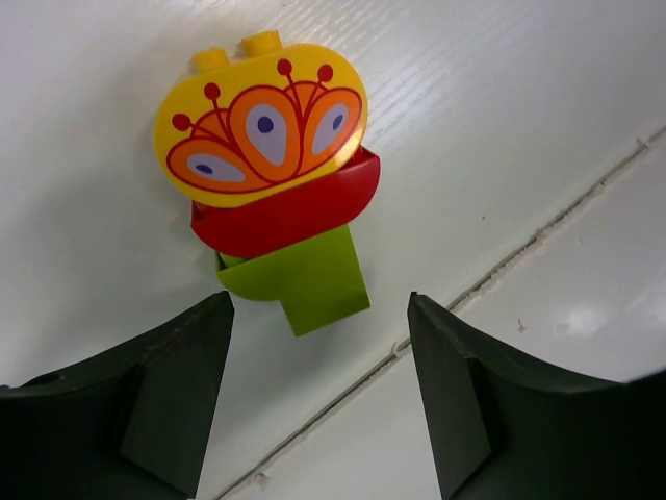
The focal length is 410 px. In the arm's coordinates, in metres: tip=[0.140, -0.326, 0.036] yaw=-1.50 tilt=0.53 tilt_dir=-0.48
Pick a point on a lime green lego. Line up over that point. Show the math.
Lime green lego: pixel (313, 275)
Where the gripper would land: (317, 300)
Error right in the picture ≈ -0.001 m
Error up in the picture ≈ 0.011 m
Picture right, in the arm's axes = (cos(yaw), sin(yaw)) = (cos(-1.50), sin(-1.50)) = (0.071, -0.997)
Picture up, in the arm's axes = (-sin(yaw), cos(yaw)) = (0.997, 0.071)
Move = error right × picture right + error up × picture up = -0.001 × (0.071, -0.997) + 0.011 × (0.997, 0.071) = (0.011, 0.002) m
Target = tip + move = (0.140, -0.326) + (0.011, 0.002) = (0.151, -0.324) m
Length of the move = √(0.011² + 0.002²) = 0.011 m
Lined up before moving (within 0.02 m)? 0.011 < 0.02, so yes
